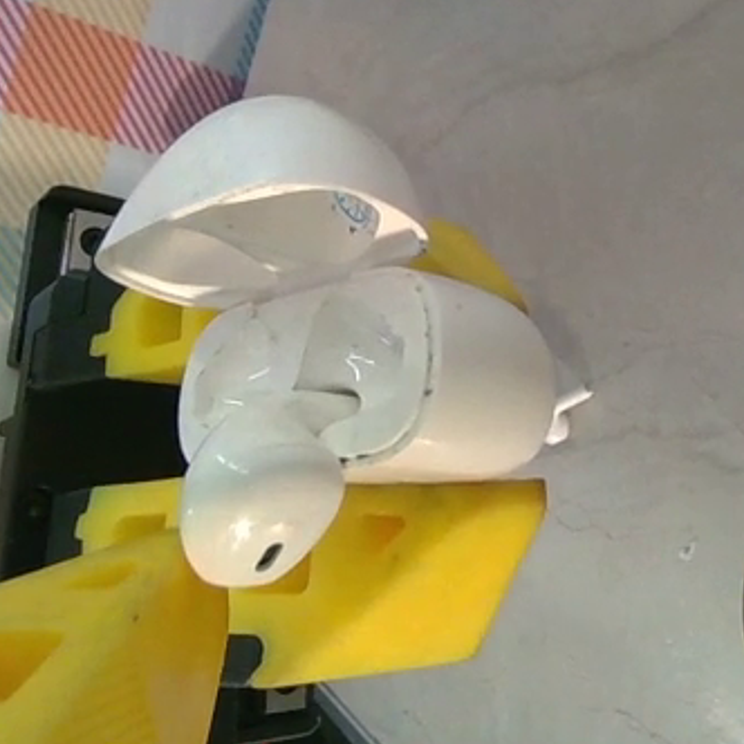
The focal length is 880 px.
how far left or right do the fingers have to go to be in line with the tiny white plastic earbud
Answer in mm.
20 to the left
